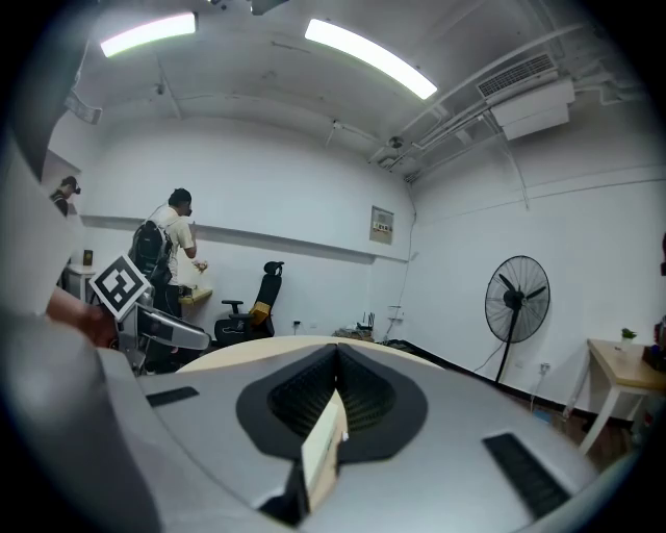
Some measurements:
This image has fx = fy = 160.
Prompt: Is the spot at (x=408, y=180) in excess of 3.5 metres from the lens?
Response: no

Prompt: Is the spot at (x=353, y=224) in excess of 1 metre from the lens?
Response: yes

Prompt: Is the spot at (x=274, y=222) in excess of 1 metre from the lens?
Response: yes

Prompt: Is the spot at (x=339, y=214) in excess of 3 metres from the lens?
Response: no

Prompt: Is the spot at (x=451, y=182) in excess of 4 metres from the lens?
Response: no

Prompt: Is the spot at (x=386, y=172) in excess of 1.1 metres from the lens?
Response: yes

